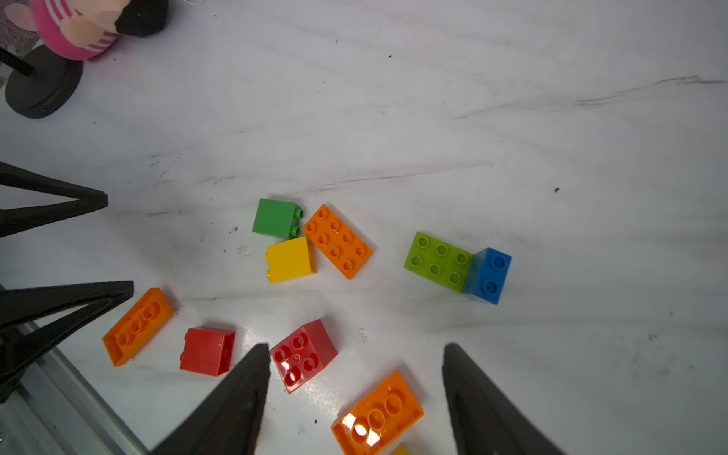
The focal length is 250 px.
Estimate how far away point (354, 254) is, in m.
0.220
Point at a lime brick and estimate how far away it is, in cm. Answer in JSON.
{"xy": [438, 260], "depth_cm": 21.1}
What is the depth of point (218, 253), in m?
0.259
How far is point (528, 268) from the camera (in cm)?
20.6
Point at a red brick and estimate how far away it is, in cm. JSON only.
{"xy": [302, 352], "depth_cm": 18.5}
